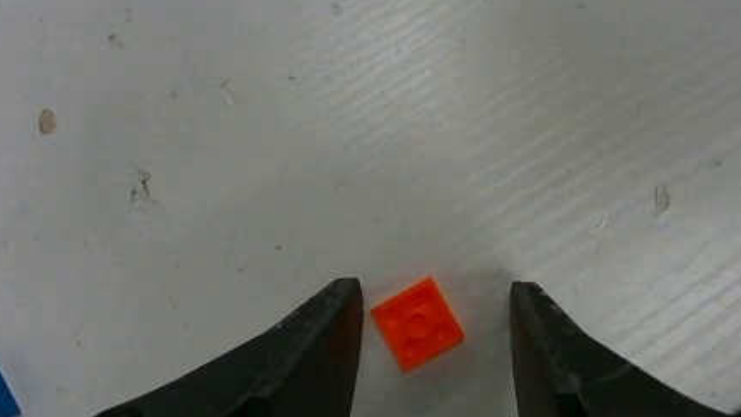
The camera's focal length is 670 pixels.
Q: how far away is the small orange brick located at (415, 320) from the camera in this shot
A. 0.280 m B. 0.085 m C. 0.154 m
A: C. 0.154 m
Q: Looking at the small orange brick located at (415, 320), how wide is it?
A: 0.016 m.
